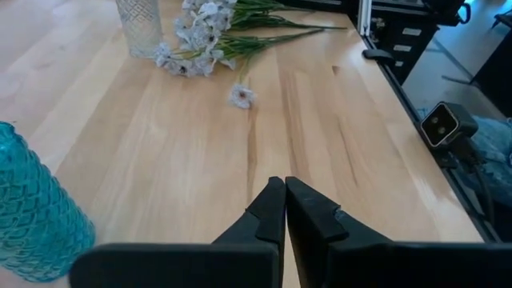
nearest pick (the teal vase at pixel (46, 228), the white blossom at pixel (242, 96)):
teal vase
